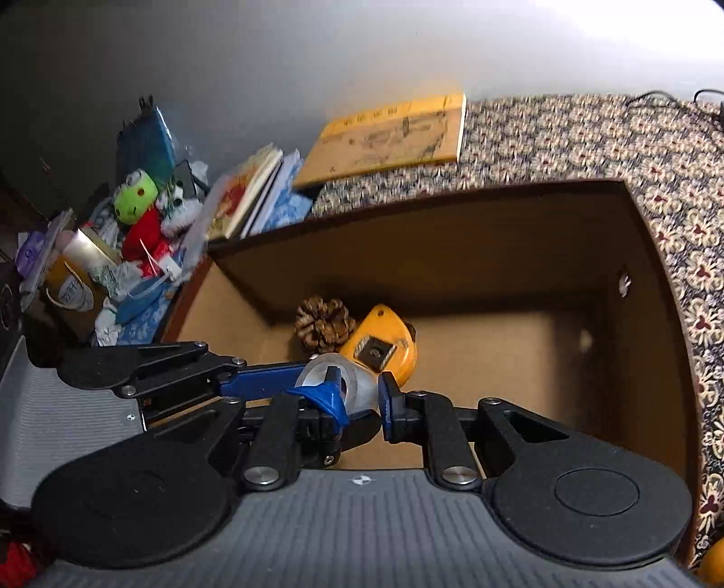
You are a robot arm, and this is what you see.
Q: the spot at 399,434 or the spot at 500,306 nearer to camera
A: the spot at 399,434
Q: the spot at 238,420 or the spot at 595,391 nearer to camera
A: the spot at 238,420
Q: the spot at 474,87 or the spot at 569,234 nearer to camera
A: the spot at 569,234
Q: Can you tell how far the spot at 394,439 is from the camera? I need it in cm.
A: about 9.5 centimeters
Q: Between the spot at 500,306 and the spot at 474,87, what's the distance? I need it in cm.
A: about 37.4 centimeters
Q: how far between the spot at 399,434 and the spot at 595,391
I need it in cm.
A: about 16.8 centimeters
